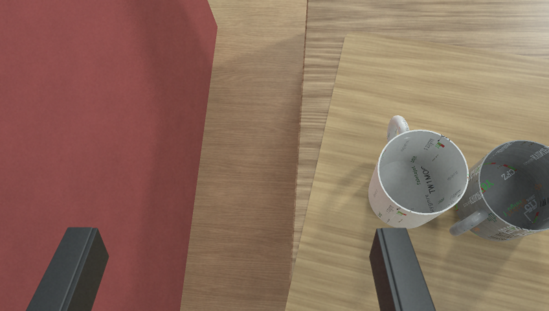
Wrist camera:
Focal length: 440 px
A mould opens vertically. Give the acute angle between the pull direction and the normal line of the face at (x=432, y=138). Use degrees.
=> 90
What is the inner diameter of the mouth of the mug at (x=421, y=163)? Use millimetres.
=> 72
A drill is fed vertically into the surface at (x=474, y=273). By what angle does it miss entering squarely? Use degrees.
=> 0
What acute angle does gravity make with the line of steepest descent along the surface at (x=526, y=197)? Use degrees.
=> 90
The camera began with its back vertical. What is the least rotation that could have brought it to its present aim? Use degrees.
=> 71
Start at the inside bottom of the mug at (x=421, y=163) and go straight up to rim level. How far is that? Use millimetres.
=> 85
